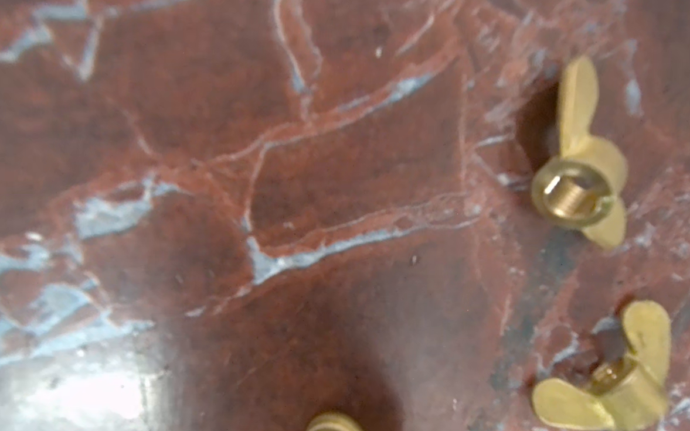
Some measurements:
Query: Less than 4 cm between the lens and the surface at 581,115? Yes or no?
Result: No
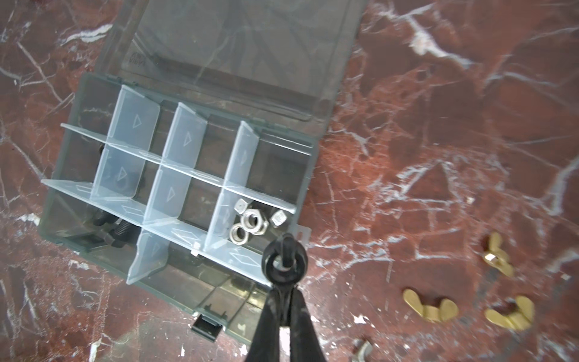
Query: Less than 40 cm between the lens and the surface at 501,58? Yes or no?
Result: Yes
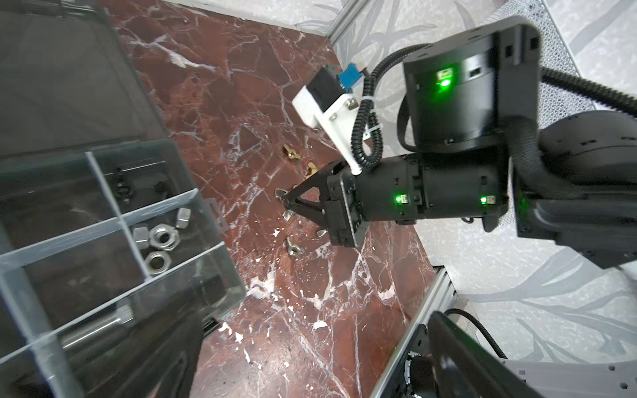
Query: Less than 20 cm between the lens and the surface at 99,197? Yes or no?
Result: No
